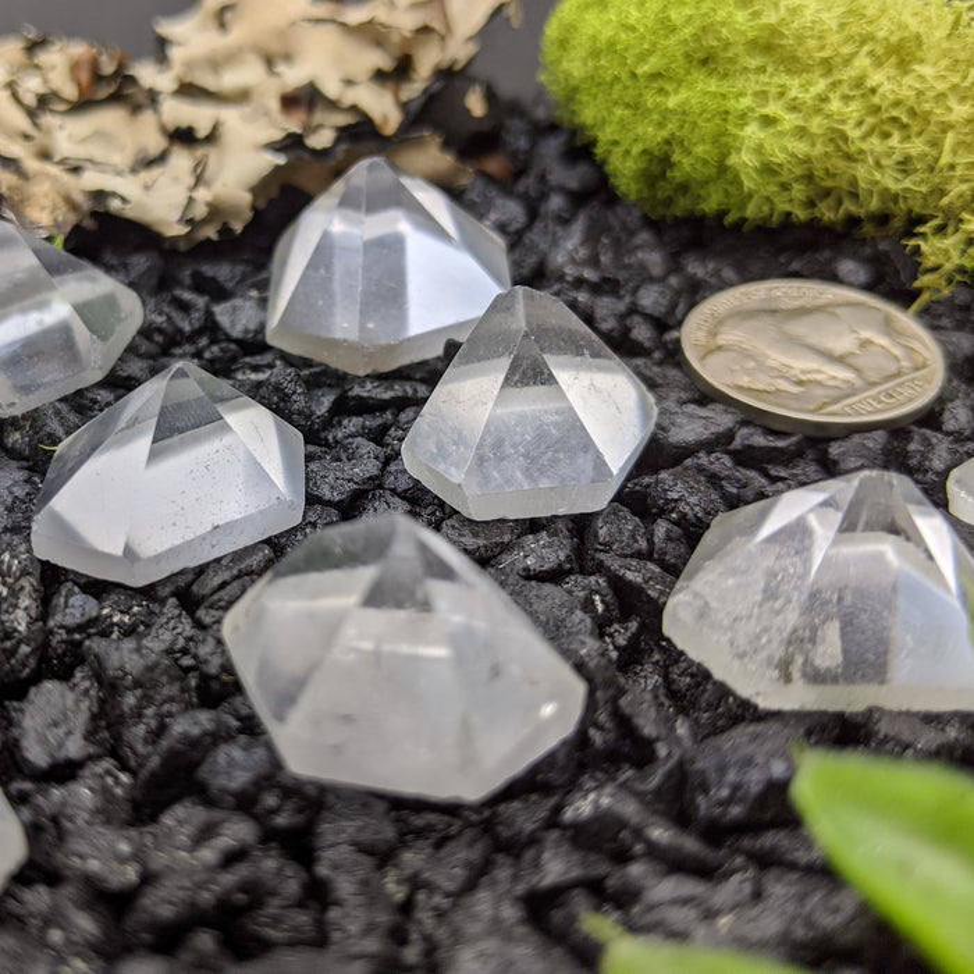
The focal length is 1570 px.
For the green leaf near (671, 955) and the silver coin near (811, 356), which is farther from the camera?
the silver coin
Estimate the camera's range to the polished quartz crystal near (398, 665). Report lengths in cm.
9.0 cm
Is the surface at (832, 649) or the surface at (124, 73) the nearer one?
the surface at (832, 649)
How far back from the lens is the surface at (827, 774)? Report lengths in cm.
8.4 cm
